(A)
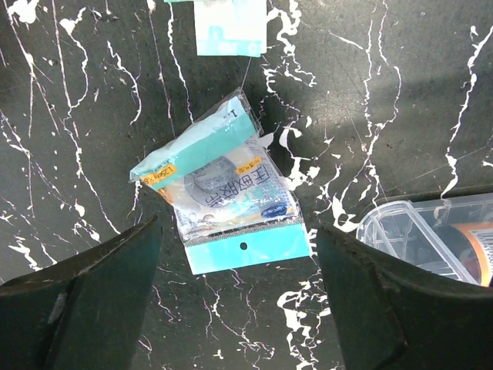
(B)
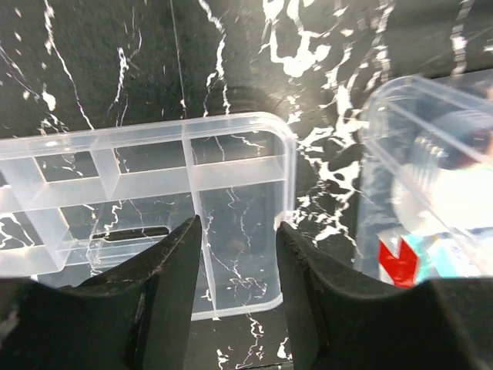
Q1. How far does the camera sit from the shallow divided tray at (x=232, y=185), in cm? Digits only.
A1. 18.6

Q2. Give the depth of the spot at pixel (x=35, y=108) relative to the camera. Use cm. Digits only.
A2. 15.9

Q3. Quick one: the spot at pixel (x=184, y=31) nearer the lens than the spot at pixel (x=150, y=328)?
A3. No.

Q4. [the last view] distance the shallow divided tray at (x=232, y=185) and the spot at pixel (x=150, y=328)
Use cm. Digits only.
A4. 12.2

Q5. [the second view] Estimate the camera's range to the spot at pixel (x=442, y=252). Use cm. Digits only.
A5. 19.2

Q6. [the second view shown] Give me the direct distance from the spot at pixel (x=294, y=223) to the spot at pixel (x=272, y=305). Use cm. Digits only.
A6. 9.6

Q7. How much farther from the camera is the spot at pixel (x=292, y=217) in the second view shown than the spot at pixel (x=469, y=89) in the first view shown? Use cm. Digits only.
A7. 7.1

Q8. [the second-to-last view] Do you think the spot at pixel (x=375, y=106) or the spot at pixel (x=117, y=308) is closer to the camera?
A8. spot at pixel (x=117, y=308)

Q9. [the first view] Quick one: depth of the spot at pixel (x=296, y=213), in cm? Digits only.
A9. 17.4

